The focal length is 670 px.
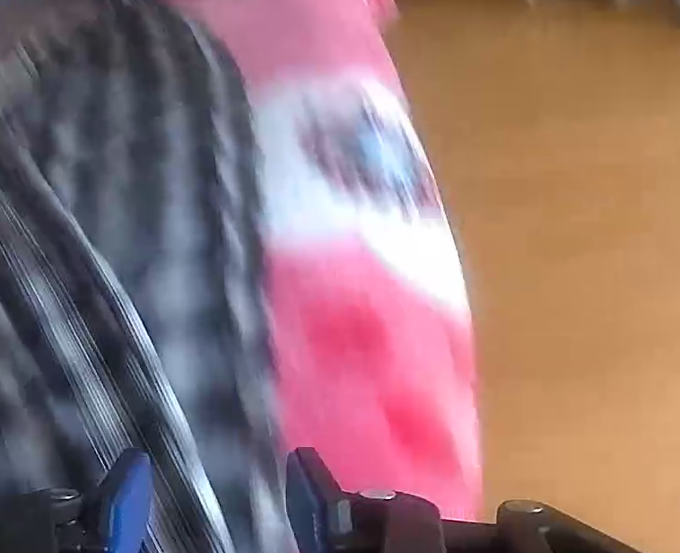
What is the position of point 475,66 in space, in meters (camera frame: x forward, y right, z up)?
(1.484, 0.323, 0.481)

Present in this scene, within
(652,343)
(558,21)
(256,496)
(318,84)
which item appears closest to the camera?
(256,496)

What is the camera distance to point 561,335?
916 millimetres

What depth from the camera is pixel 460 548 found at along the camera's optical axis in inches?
3.41

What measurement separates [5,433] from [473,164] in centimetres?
103.4

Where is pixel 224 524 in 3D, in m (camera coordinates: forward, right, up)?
(0.286, -0.050, -0.112)

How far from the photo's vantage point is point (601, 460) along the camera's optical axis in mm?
769

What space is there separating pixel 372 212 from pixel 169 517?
0.23 m

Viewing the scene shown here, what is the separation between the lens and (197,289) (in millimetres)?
386

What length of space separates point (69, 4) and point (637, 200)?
3.149 feet

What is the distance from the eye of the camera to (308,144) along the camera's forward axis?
1.573 feet

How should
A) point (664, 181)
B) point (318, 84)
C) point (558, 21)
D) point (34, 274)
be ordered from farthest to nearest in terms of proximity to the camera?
point (558, 21) → point (664, 181) → point (318, 84) → point (34, 274)

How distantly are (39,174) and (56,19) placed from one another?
464 millimetres

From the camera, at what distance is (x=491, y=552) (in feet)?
0.28

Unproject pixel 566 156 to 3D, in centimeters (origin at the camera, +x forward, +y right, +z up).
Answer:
(118.8, 42.7, 22.2)

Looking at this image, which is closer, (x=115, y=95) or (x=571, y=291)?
(x=115, y=95)

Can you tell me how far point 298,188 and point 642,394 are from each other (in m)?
0.61

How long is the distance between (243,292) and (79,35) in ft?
1.83

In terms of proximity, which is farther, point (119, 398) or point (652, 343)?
point (652, 343)

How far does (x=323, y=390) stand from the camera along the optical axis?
0.33 meters

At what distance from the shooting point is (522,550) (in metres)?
0.08

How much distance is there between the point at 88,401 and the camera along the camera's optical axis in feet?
1.14

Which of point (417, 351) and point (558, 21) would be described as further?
point (558, 21)
